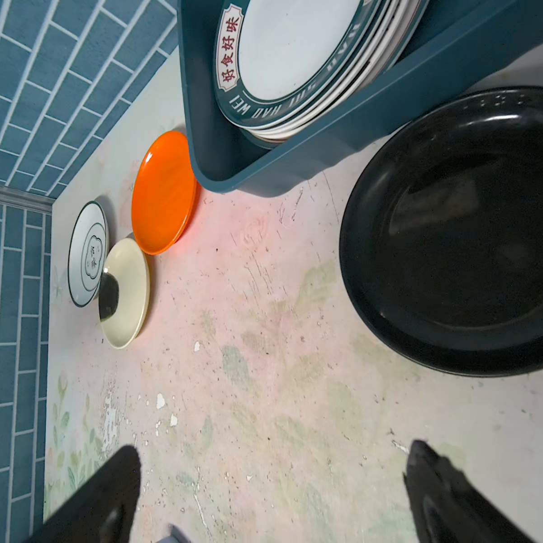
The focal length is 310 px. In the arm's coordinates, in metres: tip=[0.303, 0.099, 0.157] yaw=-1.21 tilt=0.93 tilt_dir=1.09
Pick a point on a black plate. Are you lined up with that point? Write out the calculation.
Black plate: at (506, 221)
Going straight down, the gripper lands at: (410, 395)
Error right in the picture: about 0.063 m
Error up in the picture: about 0.095 m
Picture right, in the arm's axes = (cos(yaw), sin(yaw)) = (cos(-1.21), sin(-1.21)) = (0.353, -0.936)
Picture up, in the arm's axes = (-sin(yaw), cos(yaw)) = (0.936, 0.353)
Move = error right * picture right + error up * picture up = 0.063 * (0.353, -0.936) + 0.095 * (0.936, 0.353) = (0.111, -0.025) m
Target = tip + move = (0.303, 0.099) + (0.111, -0.025) = (0.414, 0.074) m
Length of the move = sqrt(0.111^2 + (-0.025)^2) = 0.114 m
Lined up (within 0.02 m)? 0.114 >= 0.02, so no
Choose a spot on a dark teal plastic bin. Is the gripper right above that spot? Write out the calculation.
Dark teal plastic bin: at (469, 38)
Going straight down, the gripper lands at: (410, 395)
Error right in the picture: about 0.060 m
Error up in the picture: about 0.160 m
Picture right, in the arm's axes = (cos(yaw), sin(yaw)) = (cos(-1.21), sin(-1.21)) = (0.353, -0.936)
Picture up, in the arm's axes = (-sin(yaw), cos(yaw)) = (0.936, 0.353)
Move = error right * picture right + error up * picture up = 0.060 * (0.353, -0.936) + 0.160 * (0.936, 0.353) = (0.171, 0.000) m
Target = tip + move = (0.303, 0.099) + (0.171, 0.000) = (0.474, 0.099) m
Length of the move = sqrt(0.171^2 + 0.000^2) = 0.171 m
Lined up (within 0.02 m)? 0.171 >= 0.02, so no
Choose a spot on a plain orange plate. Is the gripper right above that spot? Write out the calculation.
Plain orange plate: at (165, 189)
Going straight down, the gripper lands at: (410, 395)
Error right in the picture: about -0.293 m
Error up in the picture: about 0.226 m
Picture right, in the arm's axes = (cos(yaw), sin(yaw)) = (cos(-1.21), sin(-1.21)) = (0.353, -0.936)
Picture up, in the arm's axes = (-sin(yaw), cos(yaw)) = (0.936, 0.353)
Move = error right * picture right + error up * picture up = -0.293 * (0.353, -0.936) + 0.226 * (0.936, 0.353) = (0.108, 0.354) m
Target = tip + move = (0.303, 0.099) + (0.108, 0.354) = (0.411, 0.453) m
Length of the move = sqrt(0.108^2 + 0.354^2) = 0.370 m
Lined up (within 0.02 m)? 0.370 >= 0.02, so no
